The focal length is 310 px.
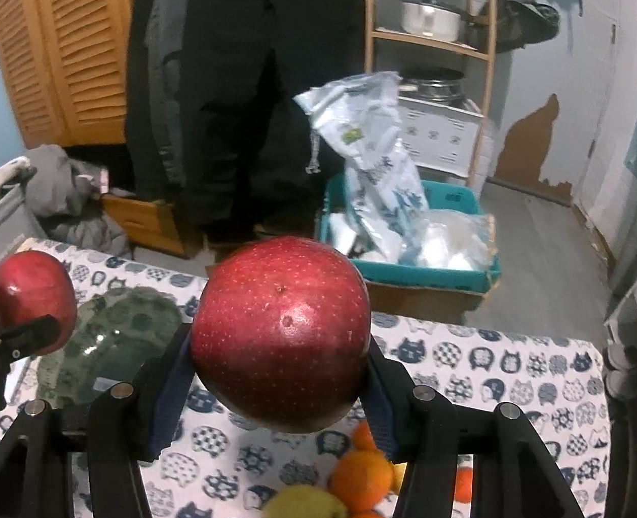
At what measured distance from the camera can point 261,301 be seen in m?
0.090

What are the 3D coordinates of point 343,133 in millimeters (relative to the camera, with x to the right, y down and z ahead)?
(47, -209, 493)

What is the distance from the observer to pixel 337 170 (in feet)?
2.257

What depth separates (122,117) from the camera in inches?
25.52

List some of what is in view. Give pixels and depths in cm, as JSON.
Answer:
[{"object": "plate", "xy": [118, 341], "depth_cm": 38.3}, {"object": "yellow fruit", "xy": [303, 515], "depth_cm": 20.4}]

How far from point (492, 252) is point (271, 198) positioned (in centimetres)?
48.2

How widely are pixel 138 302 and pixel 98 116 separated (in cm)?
62.6

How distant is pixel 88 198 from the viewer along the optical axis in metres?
0.826

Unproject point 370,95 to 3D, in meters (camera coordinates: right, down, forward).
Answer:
(0.108, -0.307, 0.531)

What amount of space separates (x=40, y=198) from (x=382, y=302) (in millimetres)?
949

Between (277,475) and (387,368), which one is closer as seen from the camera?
(387,368)

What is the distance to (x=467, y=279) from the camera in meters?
0.529

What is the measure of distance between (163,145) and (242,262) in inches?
24.73

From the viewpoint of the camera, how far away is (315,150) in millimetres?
517

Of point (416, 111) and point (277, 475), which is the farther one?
point (416, 111)

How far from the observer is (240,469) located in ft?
0.898

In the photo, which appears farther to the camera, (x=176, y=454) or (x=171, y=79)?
(x=171, y=79)

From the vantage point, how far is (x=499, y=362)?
367 mm
